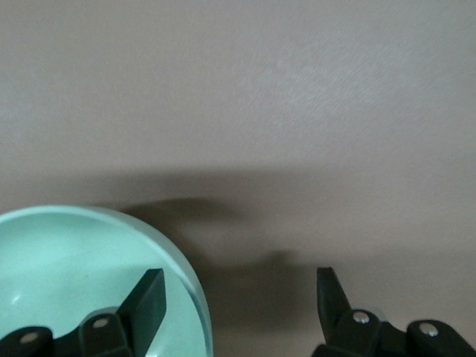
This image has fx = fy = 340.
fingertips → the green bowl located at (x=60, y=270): 10.9cm
